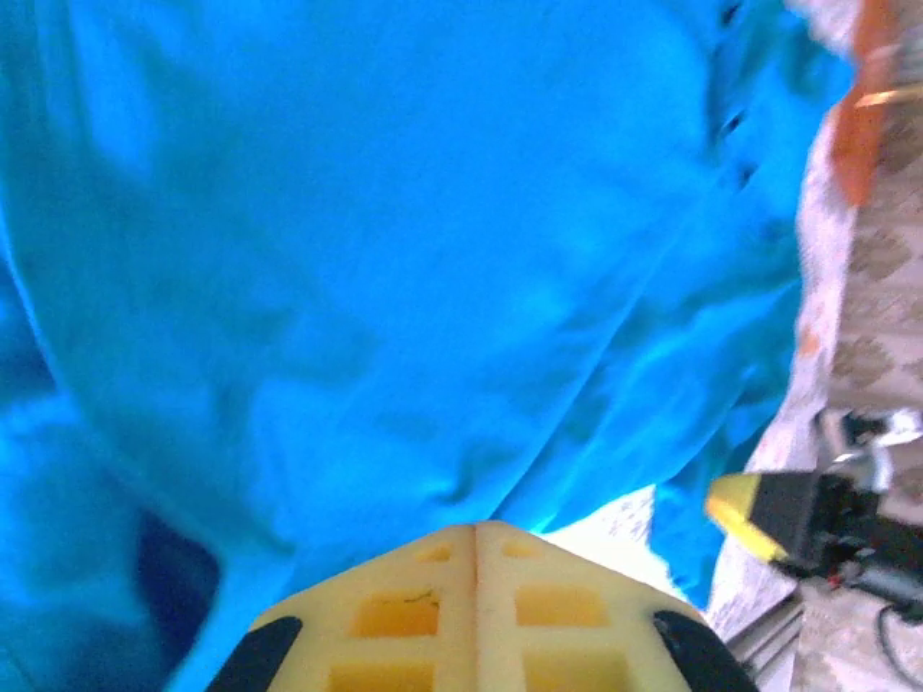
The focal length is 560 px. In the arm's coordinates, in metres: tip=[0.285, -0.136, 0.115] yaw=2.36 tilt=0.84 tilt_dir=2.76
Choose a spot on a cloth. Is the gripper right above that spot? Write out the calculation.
Cloth: pixel (362, 216)
Going straight down, the gripper lands at: (221, 426)
Gap right in the image ~ 0.053 m
Gap up in the image ~ 0.063 m
Image right, in the arm's axes = (cos(yaw), sin(yaw)) = (cos(2.36), sin(2.36)) = (-0.710, 0.704)
Image up, in the arm's axes = (-sin(yaw), cos(yaw)) = (-0.704, -0.710)
Move = gap right * image right + gap up * image up = 0.053 * (-0.710, 0.704) + 0.063 * (-0.704, -0.710) = (-0.082, -0.007) m
Goal = tip + move = (0.285, -0.136) + (-0.082, -0.007) = (0.203, -0.143) m
Length of the move = sqrt((-0.082)**2 + (-0.007)**2) = 0.082 m
Lined up (within 0.02 m)? 0.082 >= 0.02, so no
